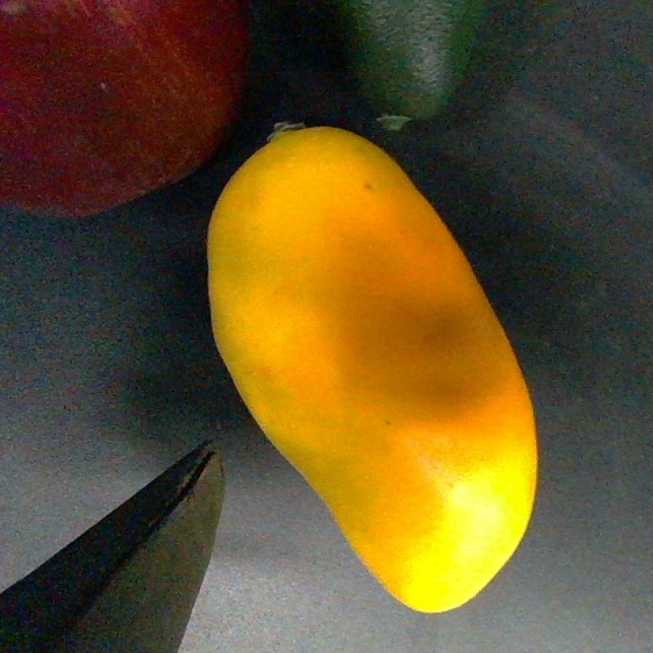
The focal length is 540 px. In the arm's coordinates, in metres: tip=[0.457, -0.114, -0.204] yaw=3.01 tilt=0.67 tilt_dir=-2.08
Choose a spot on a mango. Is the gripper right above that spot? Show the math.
Mango: at (370, 359)
Spot straight below the gripper: (427, 452)
Error right in the image ≈ -0.011 m
Error up in the image ≈ 0.018 m
Image right, in the arm's axes = (cos(yaw), sin(yaw)) = (cos(3.01), sin(3.01)) = (-0.991, 0.131)
Image up, in the arm's axes = (-sin(yaw), cos(yaw)) = (-0.131, -0.991)
Move = error right * image right + error up * image up = -0.011 * (-0.991, 0.131) + 0.018 * (-0.131, -0.991) = (0.009, -0.019) m
Target = tip + move = (0.457, -0.114) + (0.009, -0.019) = (0.466, -0.133) m
Length of the move = sqrt(0.009^2 + (-0.019)^2) = 0.021 m
Lined up (within 0.02 m)? 0.021 >= 0.02, so no
